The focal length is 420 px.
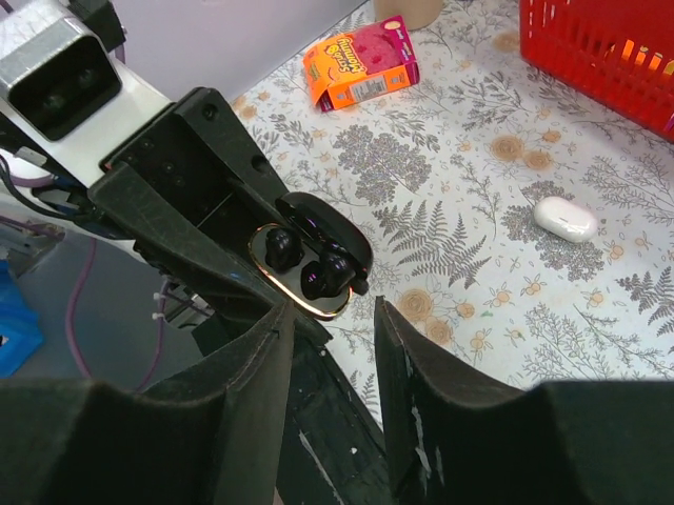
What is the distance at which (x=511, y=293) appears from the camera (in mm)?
462

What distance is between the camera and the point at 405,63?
573 millimetres

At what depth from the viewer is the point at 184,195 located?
0.212m

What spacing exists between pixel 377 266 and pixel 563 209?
0.220 meters

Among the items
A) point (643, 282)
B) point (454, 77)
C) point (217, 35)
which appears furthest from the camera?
point (217, 35)

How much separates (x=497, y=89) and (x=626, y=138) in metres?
0.170

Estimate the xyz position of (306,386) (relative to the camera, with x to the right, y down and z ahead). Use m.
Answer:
(-0.036, 0.153, 0.488)

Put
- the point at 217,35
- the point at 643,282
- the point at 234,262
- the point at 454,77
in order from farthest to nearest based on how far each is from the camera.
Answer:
the point at 217,35 → the point at 454,77 → the point at 643,282 → the point at 234,262

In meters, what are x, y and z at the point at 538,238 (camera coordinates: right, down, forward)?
(0.233, -0.022, 0.476)

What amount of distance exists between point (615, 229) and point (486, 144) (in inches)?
7.23

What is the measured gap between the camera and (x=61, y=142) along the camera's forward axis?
0.186m

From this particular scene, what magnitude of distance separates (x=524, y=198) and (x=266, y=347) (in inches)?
18.79

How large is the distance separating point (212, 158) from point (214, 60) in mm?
571

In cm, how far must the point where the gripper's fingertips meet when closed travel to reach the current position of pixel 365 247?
3.6

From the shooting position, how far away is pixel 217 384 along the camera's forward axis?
0.075 metres

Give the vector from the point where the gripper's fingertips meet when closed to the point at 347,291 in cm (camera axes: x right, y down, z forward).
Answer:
(0.6, -0.4, 3.4)

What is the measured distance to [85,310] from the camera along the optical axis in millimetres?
614

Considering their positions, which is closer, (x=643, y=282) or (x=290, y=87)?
(x=643, y=282)

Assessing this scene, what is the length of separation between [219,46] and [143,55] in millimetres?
120

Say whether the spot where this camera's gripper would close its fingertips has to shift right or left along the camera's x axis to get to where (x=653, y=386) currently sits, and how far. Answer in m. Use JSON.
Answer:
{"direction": "right", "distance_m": 0.028}

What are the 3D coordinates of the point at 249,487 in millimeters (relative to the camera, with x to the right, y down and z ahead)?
(-17, 44, 78)

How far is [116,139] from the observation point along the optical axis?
0.195m

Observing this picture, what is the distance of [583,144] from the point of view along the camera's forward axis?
503 mm

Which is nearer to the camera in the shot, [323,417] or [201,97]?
[201,97]

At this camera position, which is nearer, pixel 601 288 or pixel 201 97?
pixel 201 97

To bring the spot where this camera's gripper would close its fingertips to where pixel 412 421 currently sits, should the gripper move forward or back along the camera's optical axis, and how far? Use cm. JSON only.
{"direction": "back", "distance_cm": 7.3}

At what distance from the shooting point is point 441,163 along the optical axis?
1.791 ft
